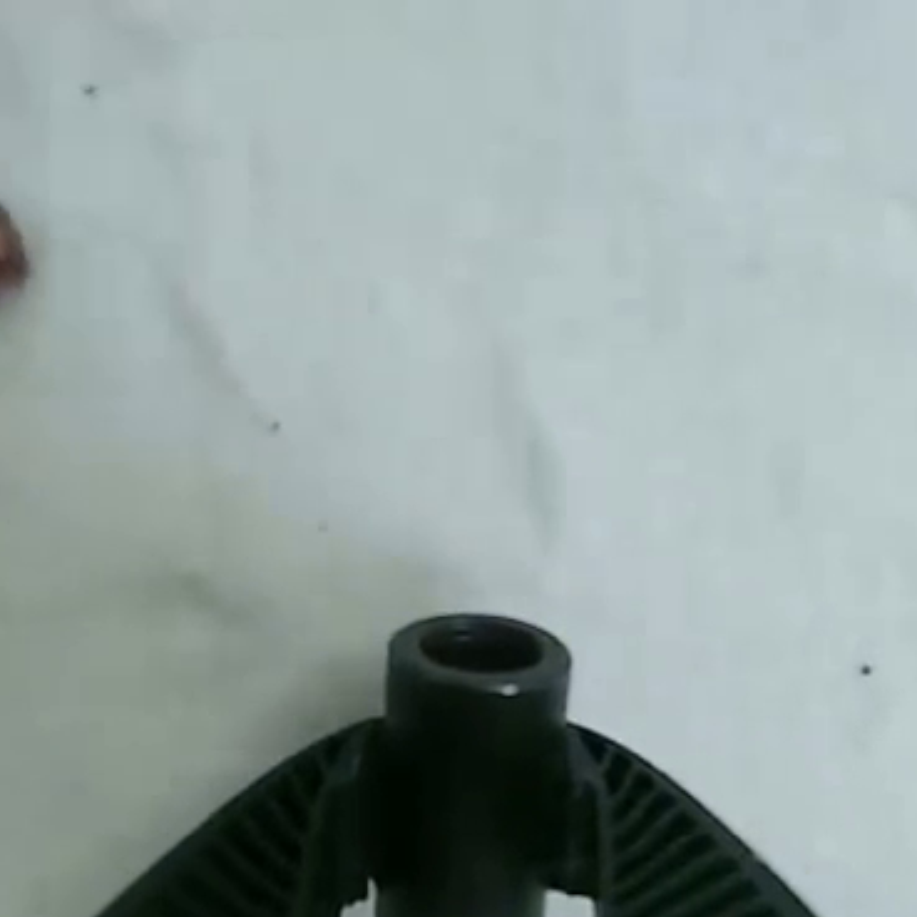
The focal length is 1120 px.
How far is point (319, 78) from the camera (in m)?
0.128
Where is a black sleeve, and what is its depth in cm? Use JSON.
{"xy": [470, 856], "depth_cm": 12.2}
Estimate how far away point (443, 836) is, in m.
0.122
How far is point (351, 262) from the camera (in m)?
0.130
